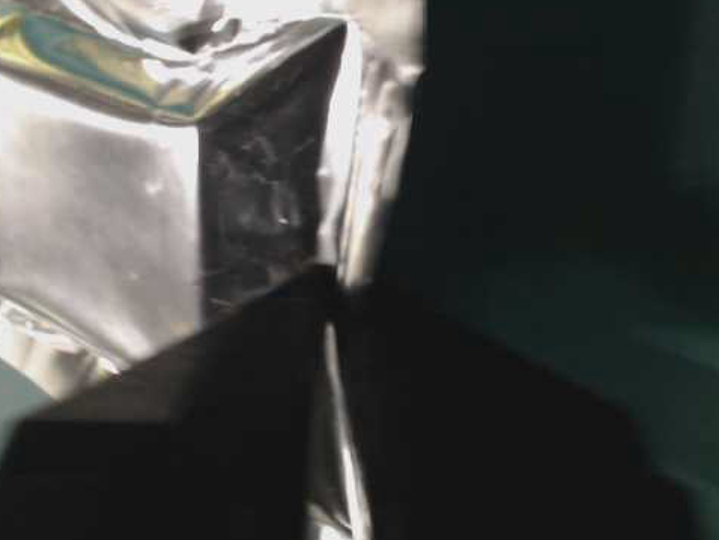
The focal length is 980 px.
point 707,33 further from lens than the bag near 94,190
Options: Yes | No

No

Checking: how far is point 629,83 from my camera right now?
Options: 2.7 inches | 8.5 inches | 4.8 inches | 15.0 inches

4.8 inches

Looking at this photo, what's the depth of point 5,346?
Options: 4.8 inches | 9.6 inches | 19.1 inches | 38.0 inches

9.6 inches

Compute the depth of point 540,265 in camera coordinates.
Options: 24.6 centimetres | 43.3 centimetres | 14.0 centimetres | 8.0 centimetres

14.0 centimetres

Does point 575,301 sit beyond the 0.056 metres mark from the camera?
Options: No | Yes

Yes

